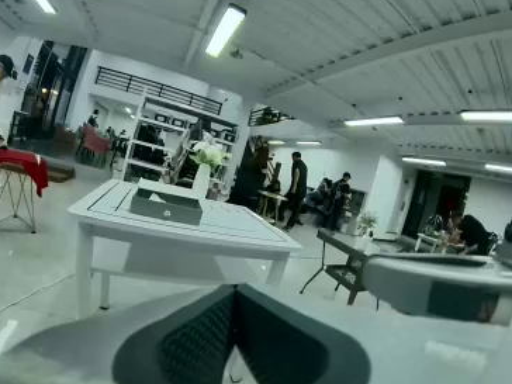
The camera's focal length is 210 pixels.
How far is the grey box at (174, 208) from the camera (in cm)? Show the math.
Physical span: about 22.8 cm
Endpoints: (130, 200), (201, 213)
Apparent span = sqrt((201 - 130)^2 + (213 - 200)^2) = 72 px
Distance = focal length * physical span / apparent span = 210 * 22.8 / 72 = 66.5 cm
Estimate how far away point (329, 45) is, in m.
2.26
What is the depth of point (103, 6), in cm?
233.2
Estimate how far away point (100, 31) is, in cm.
309.7
